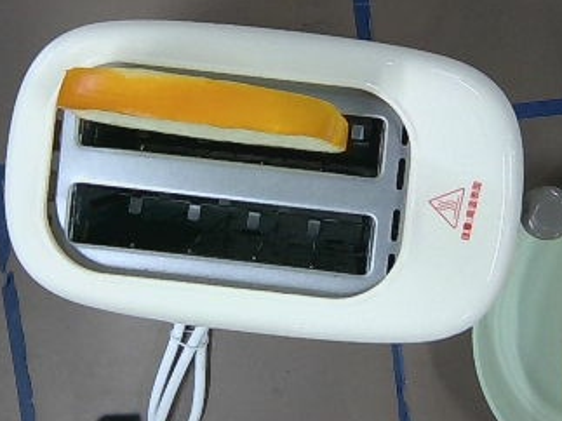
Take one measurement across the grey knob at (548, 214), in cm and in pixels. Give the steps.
Physical size ≈ 2.4 cm
Edges: (548, 187), (548, 239)
Apparent size = 239 − 187 = 52 px
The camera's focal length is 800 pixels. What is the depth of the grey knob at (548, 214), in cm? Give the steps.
Depth = focal length × physical size ÷ apparent size = 800 × 2.4 ÷ 52 = 36.9 cm
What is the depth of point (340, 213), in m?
0.346
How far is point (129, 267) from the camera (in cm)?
34.6
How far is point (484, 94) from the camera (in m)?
0.334
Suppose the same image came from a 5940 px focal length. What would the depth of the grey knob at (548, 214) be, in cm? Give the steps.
Depth = focal length × physical size ÷ apparent size = 5940 × 2.4 ÷ 52 = 274.2 cm
